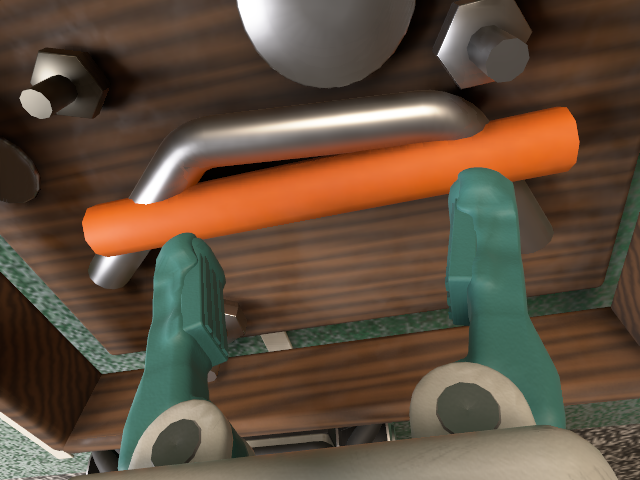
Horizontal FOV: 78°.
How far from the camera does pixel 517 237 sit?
0.089m

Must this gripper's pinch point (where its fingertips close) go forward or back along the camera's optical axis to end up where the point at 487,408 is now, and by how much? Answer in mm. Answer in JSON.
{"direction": "back", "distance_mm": 64}

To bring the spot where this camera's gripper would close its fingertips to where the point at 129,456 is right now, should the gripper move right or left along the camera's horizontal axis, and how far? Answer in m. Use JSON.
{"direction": "left", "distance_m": 0.038}

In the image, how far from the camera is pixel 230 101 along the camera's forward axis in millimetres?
280

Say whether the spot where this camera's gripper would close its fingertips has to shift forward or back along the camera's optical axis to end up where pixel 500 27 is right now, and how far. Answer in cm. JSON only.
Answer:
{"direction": "forward", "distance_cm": 10.4}

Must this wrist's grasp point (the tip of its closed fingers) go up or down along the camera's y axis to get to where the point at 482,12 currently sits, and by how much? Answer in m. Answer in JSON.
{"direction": "up", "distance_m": 0.126}

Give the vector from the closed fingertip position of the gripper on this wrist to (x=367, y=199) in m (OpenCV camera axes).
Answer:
(0.031, -0.025, 0.149)

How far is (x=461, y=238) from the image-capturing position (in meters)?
0.092

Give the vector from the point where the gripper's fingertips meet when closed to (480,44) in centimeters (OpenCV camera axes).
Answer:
(8.6, -10.4, 9.2)

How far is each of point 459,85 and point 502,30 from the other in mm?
41

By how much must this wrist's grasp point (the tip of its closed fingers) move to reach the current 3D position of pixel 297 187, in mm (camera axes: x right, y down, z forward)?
(-18, -33, 149)

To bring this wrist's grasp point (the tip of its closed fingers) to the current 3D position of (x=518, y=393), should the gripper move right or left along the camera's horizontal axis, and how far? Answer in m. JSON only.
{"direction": "right", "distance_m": 0.028}

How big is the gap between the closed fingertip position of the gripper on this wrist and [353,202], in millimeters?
154

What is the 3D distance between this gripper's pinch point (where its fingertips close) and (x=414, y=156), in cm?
15.8

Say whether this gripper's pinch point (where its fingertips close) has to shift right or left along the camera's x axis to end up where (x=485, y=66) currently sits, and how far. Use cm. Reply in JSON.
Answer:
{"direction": "right", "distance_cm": 8.5}

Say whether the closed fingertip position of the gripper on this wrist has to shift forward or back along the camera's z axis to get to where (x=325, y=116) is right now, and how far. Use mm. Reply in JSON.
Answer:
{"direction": "forward", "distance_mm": 133}

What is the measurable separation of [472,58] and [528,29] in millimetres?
38

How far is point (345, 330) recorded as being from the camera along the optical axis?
44.6 cm

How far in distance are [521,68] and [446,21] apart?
0.060 m

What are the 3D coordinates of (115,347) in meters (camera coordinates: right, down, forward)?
(-0.240, 0.126, 0.460)
